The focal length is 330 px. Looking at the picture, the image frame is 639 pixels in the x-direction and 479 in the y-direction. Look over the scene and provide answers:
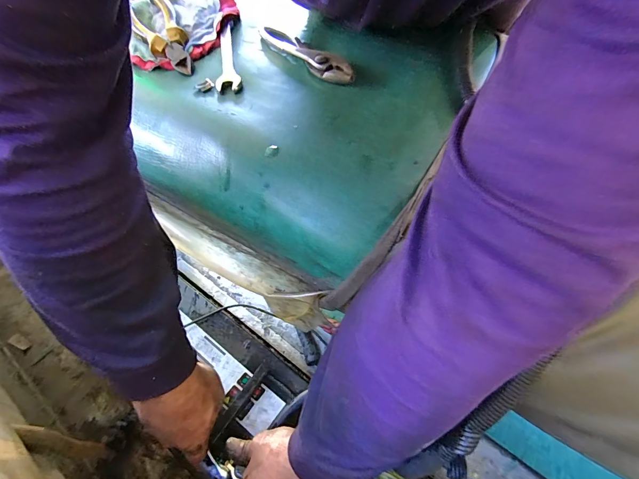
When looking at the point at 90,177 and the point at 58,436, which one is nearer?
the point at 90,177

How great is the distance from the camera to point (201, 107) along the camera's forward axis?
1.080 ft

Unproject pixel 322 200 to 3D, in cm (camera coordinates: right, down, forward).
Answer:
(0.2, -3.1, 26.4)

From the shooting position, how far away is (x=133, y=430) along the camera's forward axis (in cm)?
47.0

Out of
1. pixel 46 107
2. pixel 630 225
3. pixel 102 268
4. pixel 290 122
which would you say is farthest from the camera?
pixel 290 122

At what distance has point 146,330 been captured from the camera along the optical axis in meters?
0.258

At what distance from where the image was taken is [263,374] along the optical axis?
17.65 inches

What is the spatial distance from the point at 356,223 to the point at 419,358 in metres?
0.117

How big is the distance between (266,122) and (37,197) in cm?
18.5

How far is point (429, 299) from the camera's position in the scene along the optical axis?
0.552 ft

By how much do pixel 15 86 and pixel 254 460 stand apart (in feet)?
1.177

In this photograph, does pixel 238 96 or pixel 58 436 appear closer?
pixel 238 96

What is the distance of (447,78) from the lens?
311 millimetres

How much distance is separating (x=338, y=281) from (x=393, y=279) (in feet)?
0.275

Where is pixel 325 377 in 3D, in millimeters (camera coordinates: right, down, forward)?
(5, 108, 258)

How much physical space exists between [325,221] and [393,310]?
0.325 ft

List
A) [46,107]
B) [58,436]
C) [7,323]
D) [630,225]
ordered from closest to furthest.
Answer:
1. [630,225]
2. [46,107]
3. [58,436]
4. [7,323]

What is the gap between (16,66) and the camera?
6.26 inches

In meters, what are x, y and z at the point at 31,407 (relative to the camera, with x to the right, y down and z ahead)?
(-0.425, 0.249, 0.490)

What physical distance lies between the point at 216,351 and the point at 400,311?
14.69 inches

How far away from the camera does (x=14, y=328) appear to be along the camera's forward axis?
1.889ft

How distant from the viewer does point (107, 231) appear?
22.3cm

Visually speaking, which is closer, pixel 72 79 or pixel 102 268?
pixel 72 79
